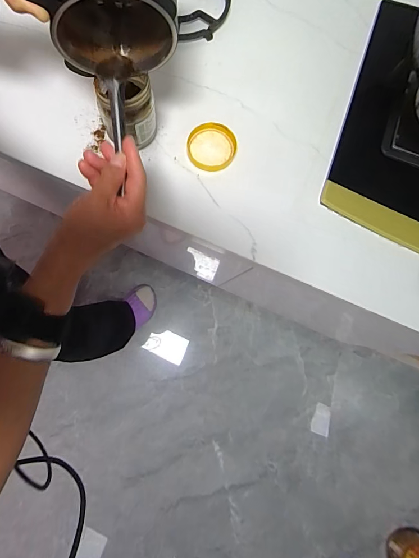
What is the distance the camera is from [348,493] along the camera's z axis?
51.80 inches

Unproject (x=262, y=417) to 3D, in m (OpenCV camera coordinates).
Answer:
(0.147, 0.408, 1.294)

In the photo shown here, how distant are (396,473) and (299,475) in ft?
0.97

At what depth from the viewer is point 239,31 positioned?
0.50 m

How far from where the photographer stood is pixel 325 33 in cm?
52.2

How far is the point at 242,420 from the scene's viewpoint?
128.3 cm

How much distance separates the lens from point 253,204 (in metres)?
0.48

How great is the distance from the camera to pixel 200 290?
1241 mm

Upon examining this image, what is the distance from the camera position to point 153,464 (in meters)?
1.24

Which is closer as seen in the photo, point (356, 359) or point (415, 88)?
point (415, 88)

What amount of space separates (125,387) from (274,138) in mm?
1009

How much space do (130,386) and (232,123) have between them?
100.1cm

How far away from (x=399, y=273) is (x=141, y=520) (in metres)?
1.14

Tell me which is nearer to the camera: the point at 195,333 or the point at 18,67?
the point at 18,67

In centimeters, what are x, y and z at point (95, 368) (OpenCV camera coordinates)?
(-40.8, 27.3, 121.6)

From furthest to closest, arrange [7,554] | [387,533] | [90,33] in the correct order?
[387,533], [7,554], [90,33]

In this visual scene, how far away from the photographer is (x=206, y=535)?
4.102ft

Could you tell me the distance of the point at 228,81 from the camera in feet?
1.62

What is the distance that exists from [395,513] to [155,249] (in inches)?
42.07

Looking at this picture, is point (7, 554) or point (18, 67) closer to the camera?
point (18, 67)

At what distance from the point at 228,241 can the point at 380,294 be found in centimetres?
20.4

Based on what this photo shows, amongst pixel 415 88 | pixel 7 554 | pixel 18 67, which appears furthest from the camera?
pixel 7 554

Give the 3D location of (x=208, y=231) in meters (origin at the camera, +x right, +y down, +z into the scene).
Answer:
(-0.007, -0.077, 0.474)
